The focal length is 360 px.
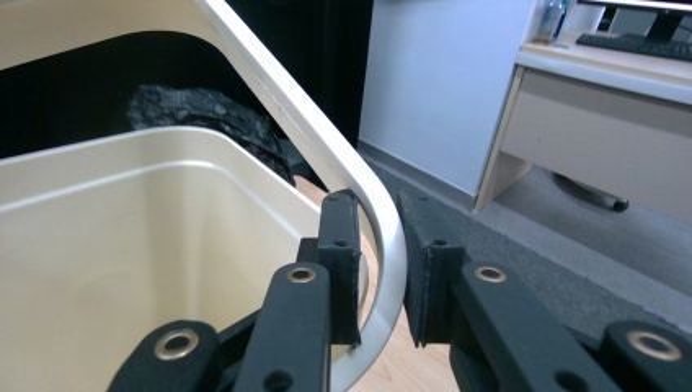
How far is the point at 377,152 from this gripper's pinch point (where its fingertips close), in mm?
1863

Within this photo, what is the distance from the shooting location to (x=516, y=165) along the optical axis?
1723 millimetres

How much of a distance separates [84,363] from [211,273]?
0.313 feet

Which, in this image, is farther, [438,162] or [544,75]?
[438,162]

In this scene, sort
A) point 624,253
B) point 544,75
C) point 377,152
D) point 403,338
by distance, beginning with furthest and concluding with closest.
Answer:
point 377,152, point 624,253, point 544,75, point 403,338

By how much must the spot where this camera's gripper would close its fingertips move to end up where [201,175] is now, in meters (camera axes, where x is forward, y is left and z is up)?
(0.108, 0.098, 0.019)

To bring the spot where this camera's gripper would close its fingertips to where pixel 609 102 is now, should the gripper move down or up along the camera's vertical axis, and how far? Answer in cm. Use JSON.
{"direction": "up", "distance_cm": 30.7}

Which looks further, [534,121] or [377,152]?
[377,152]

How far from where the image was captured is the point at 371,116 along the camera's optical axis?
1.906 metres

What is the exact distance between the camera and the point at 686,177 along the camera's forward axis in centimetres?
106.8

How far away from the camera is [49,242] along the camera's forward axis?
19.3 cm

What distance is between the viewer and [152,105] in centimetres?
43.5

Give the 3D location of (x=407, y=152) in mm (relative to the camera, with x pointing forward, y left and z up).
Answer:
(1824, -319, 220)

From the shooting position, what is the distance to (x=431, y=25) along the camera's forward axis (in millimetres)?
1449

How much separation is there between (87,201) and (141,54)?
1.141 meters

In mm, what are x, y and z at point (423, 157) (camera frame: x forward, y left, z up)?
(1753, -388, 187)

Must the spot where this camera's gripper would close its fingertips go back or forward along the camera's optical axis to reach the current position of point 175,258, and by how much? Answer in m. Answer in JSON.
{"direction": "forward", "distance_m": 0.129}

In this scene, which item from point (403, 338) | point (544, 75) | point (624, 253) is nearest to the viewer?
point (403, 338)

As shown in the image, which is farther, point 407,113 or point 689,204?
point 407,113

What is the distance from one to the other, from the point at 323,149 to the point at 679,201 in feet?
4.751

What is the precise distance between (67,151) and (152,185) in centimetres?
4.5

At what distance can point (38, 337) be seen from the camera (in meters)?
0.205

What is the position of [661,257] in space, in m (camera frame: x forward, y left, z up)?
(1.423, -1.281, -0.249)

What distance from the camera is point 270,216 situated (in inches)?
7.46

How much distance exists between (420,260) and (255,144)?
1.391ft

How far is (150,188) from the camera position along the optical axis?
0.215 m

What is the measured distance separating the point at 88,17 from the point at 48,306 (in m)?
0.162
